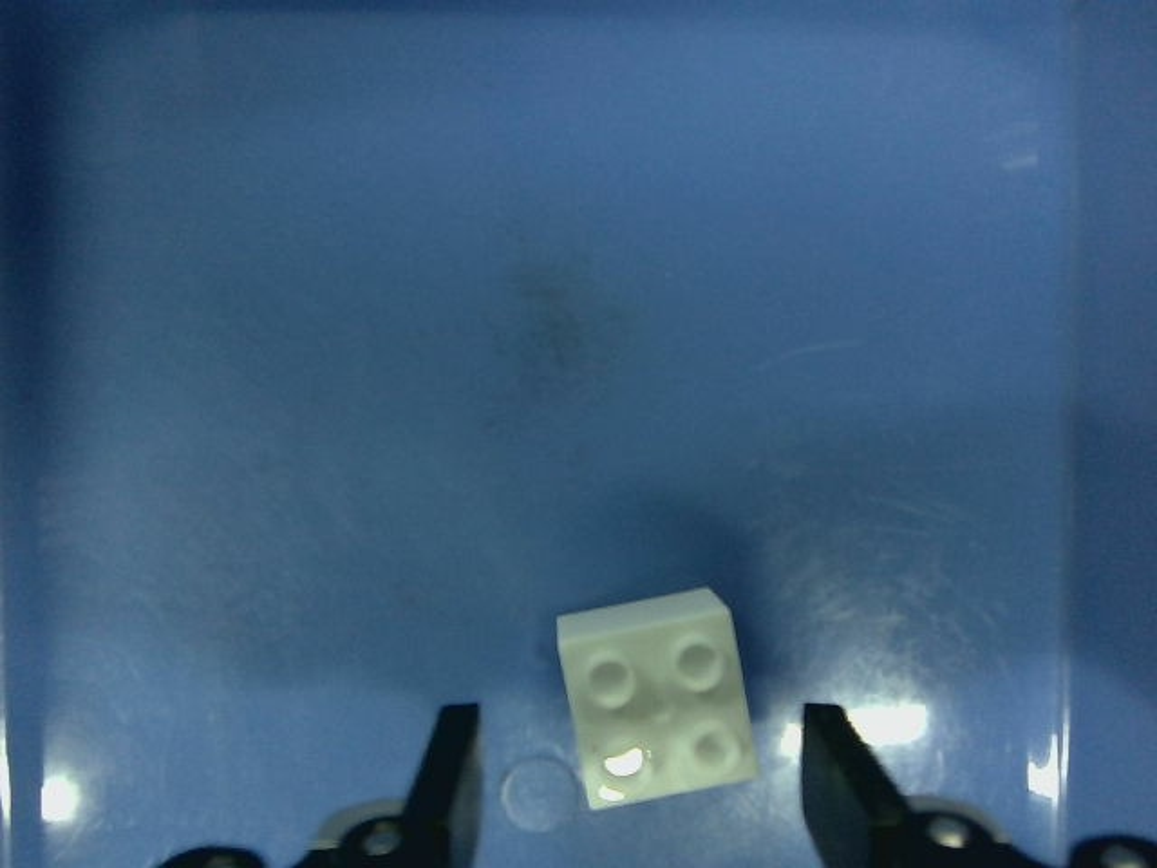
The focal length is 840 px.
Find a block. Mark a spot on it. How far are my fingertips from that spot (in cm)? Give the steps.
Where the fingertips would meet: pixel (648, 737), depth ≈ 16.0 cm
Block: pixel (653, 677), depth ≈ 15.5 cm
Forward = object depth - fingertip depth = 15.5 - 16.0 = -0.5 cm
Right of the fingertips ≈ 0.1 cm
Down from the fingertips ≈ -1.3 cm
Distance = sqrt(forward^2 + right^2 + down^2) = sqrt((-0.5)^2 + 0.1^2 + (-1.3)^2) = 1.4 cm
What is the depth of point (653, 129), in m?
0.171
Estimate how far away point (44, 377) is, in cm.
16.8
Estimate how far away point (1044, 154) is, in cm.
17.4
